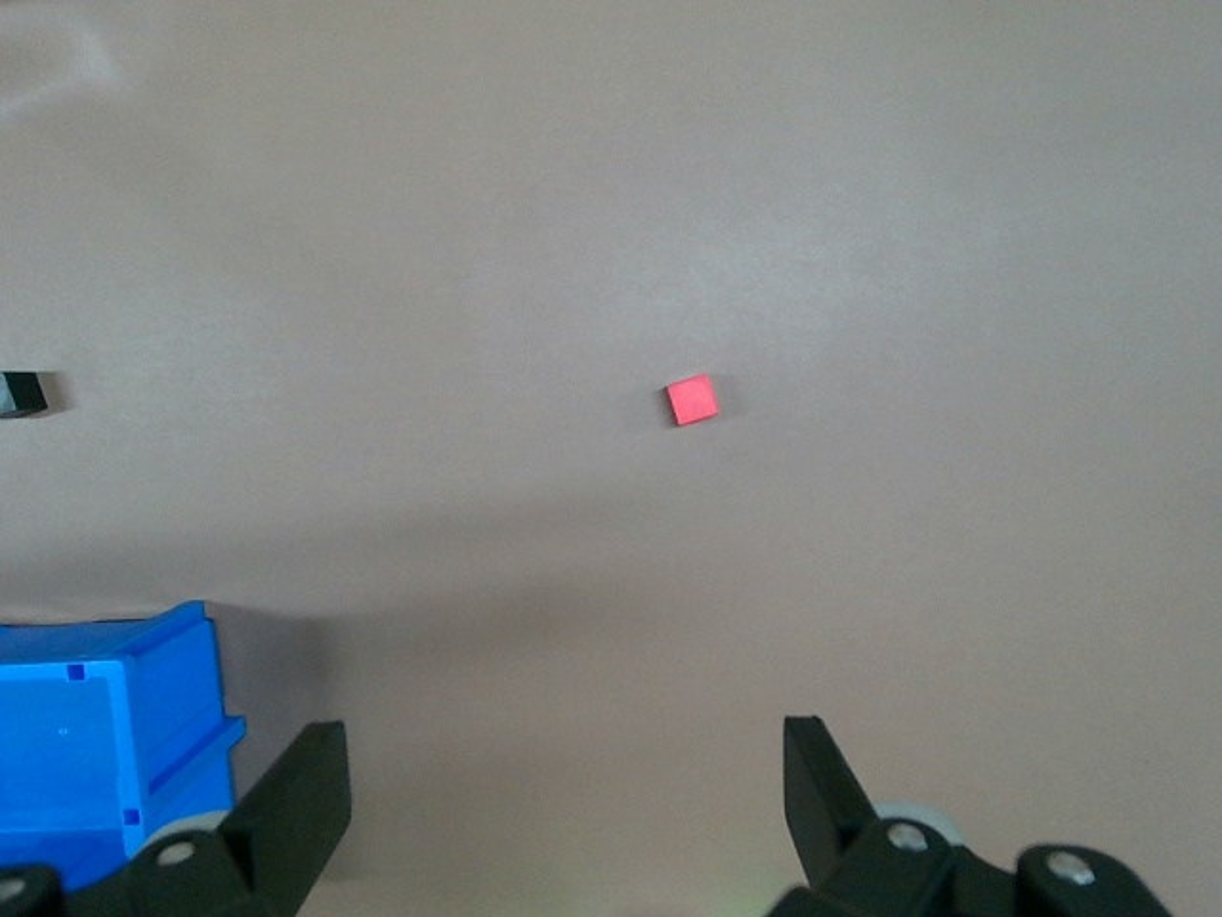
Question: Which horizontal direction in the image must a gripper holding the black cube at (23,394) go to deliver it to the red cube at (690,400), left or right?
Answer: right

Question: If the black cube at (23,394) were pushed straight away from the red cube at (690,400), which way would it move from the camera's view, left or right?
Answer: left

